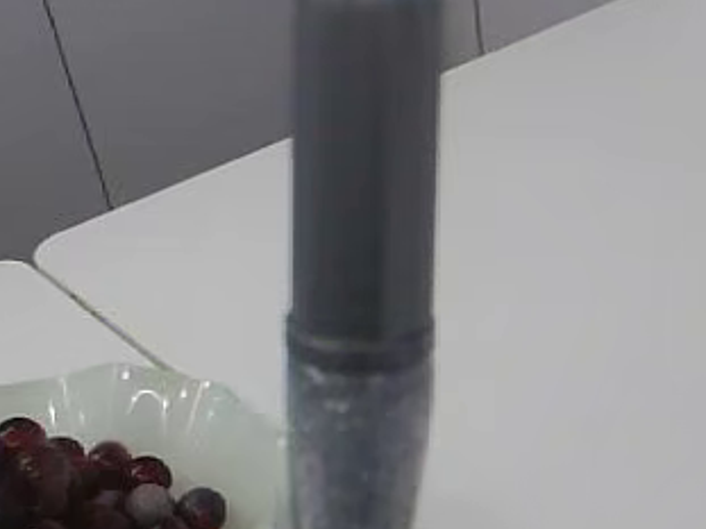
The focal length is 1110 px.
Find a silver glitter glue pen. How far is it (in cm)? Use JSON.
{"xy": [366, 28], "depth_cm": 8.6}
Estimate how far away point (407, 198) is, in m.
0.09
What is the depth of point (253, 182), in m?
0.77
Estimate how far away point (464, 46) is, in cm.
128.1
